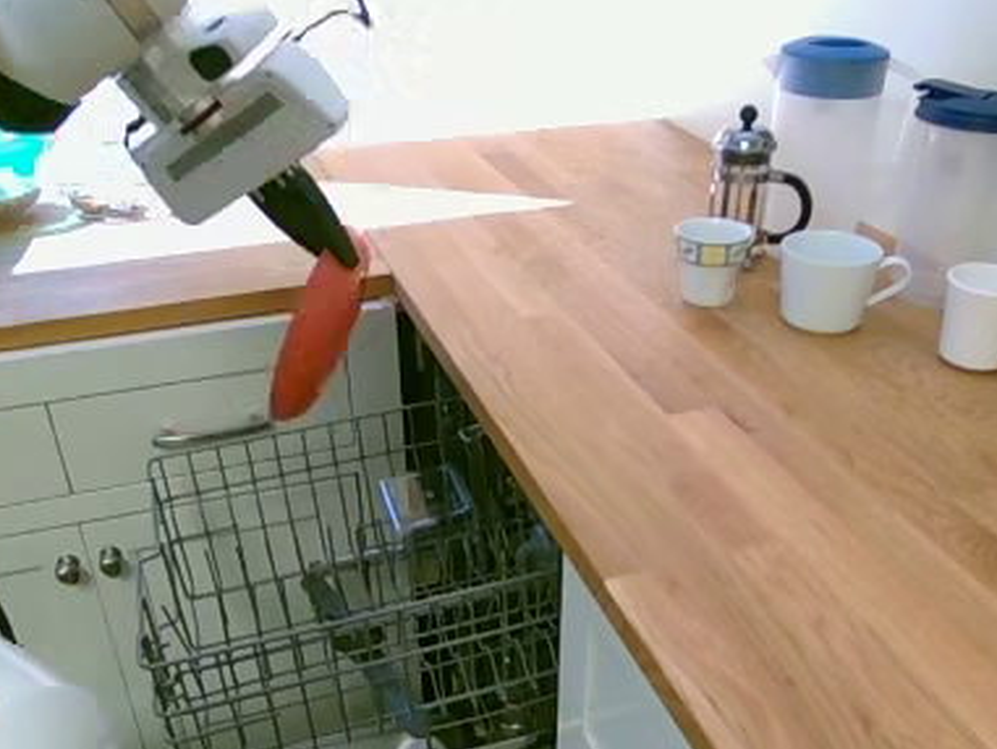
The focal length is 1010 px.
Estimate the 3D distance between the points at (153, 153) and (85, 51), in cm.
18.0
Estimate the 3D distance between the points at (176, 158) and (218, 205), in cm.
4.8
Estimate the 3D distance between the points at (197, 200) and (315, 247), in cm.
10.5
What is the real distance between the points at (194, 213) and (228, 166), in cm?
6.8
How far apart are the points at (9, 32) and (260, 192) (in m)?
0.240
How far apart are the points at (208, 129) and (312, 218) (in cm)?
10.4
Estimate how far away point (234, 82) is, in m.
0.750
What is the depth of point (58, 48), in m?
0.643
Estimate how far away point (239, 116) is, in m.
0.785
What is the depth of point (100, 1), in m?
0.643
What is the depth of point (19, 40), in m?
0.630
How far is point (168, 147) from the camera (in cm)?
82.3
